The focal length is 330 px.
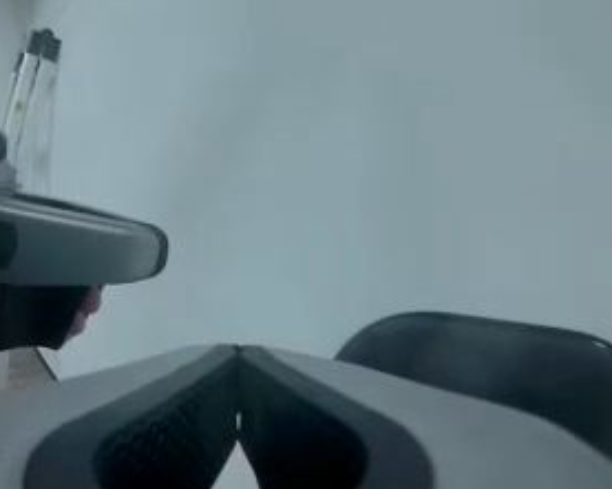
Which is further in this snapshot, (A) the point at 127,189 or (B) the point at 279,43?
(A) the point at 127,189

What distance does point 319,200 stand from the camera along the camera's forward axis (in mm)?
481

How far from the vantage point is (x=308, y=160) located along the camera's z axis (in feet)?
1.58

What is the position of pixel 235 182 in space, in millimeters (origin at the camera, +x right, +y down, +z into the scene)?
(-122, -106, 562)

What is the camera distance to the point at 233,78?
542 millimetres

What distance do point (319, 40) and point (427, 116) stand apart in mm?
204

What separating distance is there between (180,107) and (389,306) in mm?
557

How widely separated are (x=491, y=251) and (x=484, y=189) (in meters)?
0.07

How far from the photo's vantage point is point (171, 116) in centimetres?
64.9

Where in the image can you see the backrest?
[504, 377]

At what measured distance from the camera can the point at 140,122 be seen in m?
0.72

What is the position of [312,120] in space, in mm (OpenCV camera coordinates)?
(13, -181, 471)

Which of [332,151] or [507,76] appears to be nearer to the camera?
[507,76]

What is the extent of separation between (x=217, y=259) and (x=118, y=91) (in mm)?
610

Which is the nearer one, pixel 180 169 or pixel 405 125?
pixel 405 125

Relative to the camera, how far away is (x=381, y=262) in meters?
0.44

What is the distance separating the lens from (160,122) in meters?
0.67

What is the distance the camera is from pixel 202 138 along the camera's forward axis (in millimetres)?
599
